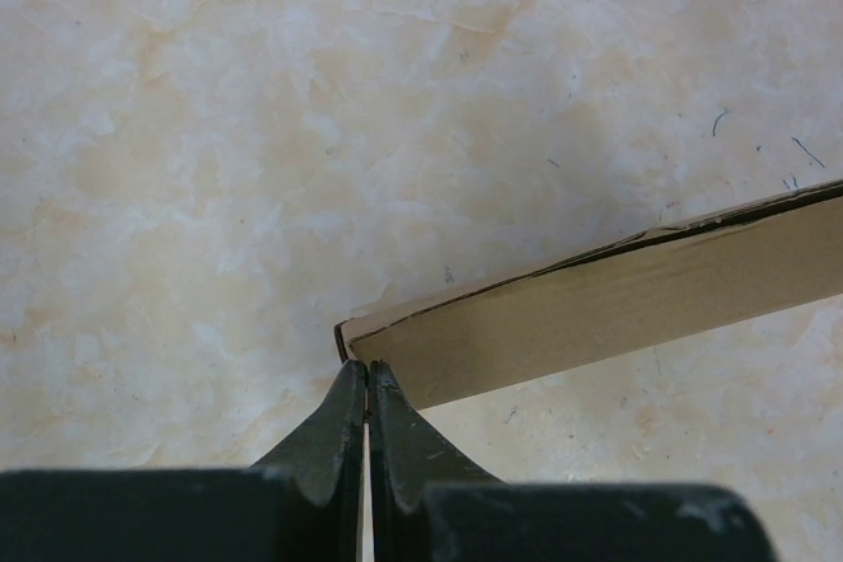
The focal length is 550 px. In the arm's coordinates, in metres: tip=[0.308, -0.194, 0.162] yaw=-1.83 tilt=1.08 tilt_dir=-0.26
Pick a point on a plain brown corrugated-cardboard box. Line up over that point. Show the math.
Plain brown corrugated-cardboard box: pixel (799, 247)
Spot straight below the gripper: (365, 398)
Gap right in the picture ≈ 0.128 m
Gap up in the picture ≈ 0.039 m
Picture right, in the arm's axes = (cos(yaw), sin(yaw)) = (cos(-1.83), sin(-1.83)) = (-0.256, -0.967)
Picture up, in the arm's axes = (-sin(yaw), cos(yaw)) = (0.967, -0.256)
Move = gap right · picture right + gap up · picture up = 0.128 · (-0.256, -0.967) + 0.039 · (0.967, -0.256) = (0.005, -0.134) m
New position = tip + move = (0.308, -0.194) + (0.005, -0.134) = (0.313, -0.328) m
Distance to move = √(0.005² + (-0.134)²) = 0.134 m
Lined up before moving (within 0.02 m)? 0.134 ≥ 0.02, so no
